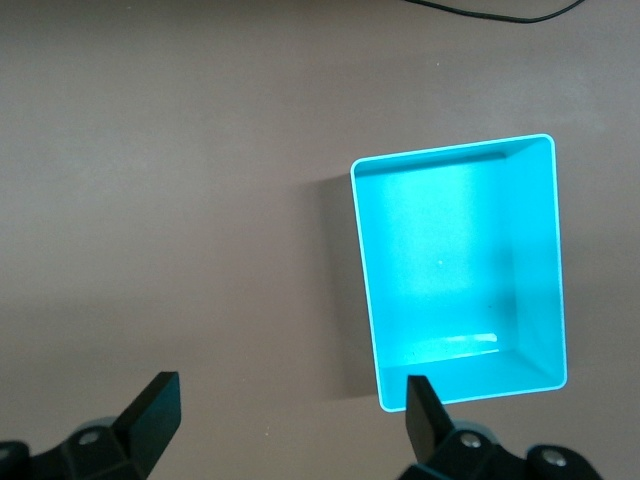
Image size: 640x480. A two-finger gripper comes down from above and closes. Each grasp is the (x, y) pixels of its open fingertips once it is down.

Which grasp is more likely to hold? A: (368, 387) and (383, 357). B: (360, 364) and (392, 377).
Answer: B

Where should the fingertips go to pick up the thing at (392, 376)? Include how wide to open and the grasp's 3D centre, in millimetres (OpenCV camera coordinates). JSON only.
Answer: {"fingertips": [[364, 370], [385, 358]], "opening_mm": 33, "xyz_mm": [73, 171, 540]}

